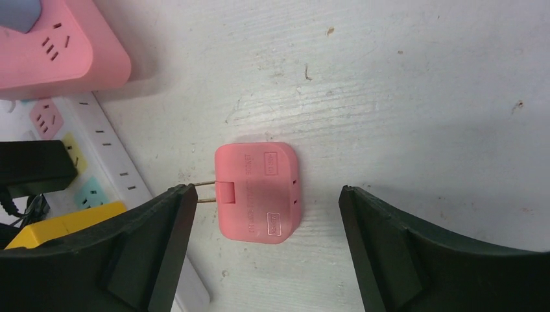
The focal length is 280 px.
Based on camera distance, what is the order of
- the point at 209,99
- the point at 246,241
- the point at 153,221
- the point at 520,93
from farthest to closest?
the point at 209,99
the point at 246,241
the point at 520,93
the point at 153,221

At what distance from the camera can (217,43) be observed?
20.0 cm

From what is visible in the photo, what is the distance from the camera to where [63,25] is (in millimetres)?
177

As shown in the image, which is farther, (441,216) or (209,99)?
(209,99)

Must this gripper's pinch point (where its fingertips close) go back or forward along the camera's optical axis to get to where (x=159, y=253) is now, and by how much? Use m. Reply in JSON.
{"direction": "back", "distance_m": 0.045}

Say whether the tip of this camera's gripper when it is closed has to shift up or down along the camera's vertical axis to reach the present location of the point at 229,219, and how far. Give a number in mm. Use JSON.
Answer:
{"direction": "down", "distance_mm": 24}

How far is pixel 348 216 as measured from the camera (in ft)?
0.462

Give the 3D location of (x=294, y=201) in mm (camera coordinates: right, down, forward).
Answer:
(13, 29, 175)

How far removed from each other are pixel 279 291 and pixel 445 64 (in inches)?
6.89

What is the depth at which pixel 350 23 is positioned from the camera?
16.6 centimetres

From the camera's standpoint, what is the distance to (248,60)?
0.193 m

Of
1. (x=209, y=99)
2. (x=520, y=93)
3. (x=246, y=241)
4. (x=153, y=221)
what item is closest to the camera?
(x=153, y=221)

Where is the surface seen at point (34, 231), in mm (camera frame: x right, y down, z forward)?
(-131, 42, 153)

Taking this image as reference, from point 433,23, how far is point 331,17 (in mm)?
56

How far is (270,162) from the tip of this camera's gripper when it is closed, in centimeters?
2.9

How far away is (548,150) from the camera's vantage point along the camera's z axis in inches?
5.40

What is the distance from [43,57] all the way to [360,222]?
221 mm

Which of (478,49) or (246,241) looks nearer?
(478,49)

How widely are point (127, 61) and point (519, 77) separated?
235mm

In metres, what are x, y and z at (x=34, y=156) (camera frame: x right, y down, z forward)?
(-0.175, 0.001, 0.203)

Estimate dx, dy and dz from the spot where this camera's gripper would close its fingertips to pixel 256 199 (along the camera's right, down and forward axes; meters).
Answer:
(-0.007, 0.010, 0.031)

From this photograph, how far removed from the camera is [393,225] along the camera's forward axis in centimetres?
9.0

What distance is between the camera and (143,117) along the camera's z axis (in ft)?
0.757

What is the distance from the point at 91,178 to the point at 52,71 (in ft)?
0.263

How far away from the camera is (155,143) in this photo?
228mm

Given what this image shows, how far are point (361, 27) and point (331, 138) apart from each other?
2.64 inches
